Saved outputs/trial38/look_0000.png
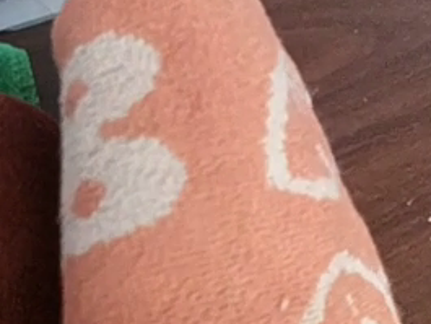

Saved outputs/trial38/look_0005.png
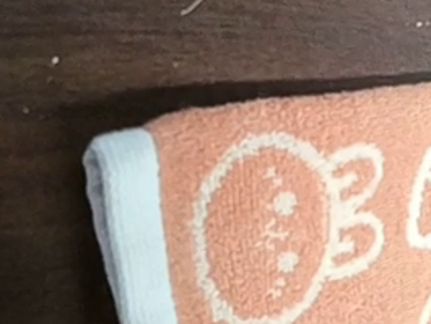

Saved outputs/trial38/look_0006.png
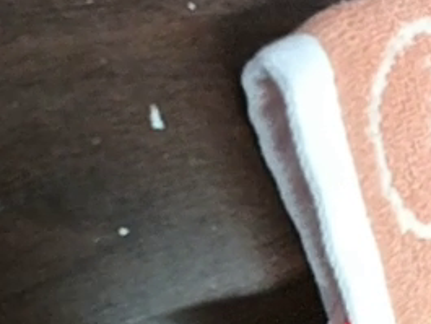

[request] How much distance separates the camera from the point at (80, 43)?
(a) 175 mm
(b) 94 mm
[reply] b
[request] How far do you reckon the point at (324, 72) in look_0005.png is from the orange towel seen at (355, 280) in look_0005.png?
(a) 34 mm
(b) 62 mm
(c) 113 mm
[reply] b
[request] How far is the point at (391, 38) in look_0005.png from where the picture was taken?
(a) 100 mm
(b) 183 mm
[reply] b
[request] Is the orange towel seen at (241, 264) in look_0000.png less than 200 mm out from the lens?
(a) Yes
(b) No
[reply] a
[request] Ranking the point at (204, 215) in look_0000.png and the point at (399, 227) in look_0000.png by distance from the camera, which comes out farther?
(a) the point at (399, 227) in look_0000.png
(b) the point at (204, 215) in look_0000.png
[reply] a
